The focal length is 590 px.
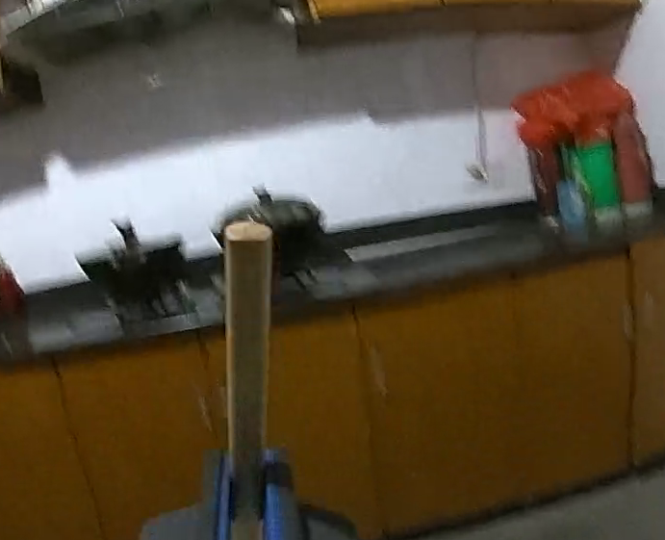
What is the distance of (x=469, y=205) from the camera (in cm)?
205.4

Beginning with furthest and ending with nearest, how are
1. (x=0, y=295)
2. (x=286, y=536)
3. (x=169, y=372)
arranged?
1. (x=0, y=295)
2. (x=169, y=372)
3. (x=286, y=536)

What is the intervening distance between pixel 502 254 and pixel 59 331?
123.2cm

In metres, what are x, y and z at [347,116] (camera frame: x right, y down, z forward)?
(0.061, -0.519, 1.968)

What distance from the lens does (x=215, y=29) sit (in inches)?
73.82

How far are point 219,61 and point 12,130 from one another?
76.6 cm

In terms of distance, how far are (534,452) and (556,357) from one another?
283mm

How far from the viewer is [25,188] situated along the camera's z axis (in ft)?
6.018

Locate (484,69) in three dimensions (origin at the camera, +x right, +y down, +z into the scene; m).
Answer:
(0.564, -0.725, 2.016)

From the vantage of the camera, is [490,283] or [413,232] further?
[413,232]

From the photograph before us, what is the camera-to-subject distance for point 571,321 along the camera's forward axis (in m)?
1.532

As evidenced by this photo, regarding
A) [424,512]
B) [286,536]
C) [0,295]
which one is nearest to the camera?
[286,536]

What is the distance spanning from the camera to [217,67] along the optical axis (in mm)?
1892

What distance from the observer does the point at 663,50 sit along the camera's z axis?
165.5 cm

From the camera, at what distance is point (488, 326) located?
149.9 cm

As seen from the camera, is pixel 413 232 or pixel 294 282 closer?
pixel 294 282

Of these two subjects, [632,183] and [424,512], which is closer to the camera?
[424,512]

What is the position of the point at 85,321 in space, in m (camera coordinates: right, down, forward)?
(-0.690, 0.140, 1.551)

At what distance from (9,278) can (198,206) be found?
2.305ft

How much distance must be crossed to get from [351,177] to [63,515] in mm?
1396

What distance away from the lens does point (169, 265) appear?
1609 mm

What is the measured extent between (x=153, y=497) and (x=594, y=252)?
4.469 ft

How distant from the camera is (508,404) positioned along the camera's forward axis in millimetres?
1538
